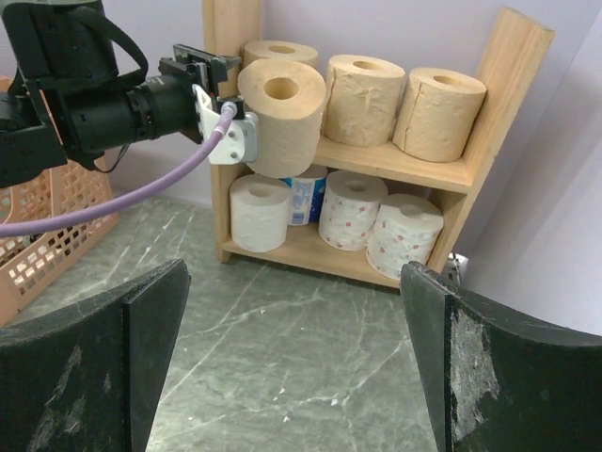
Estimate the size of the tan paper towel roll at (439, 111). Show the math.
Physical size ≈ 14.4 cm
Edge pixels: (427, 159), (451, 70)
Apparent size = √((451 - 427)² + (159 - 70)²) = 92 px
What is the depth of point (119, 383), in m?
0.092
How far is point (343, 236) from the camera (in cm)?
68.6
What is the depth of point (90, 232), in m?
0.716
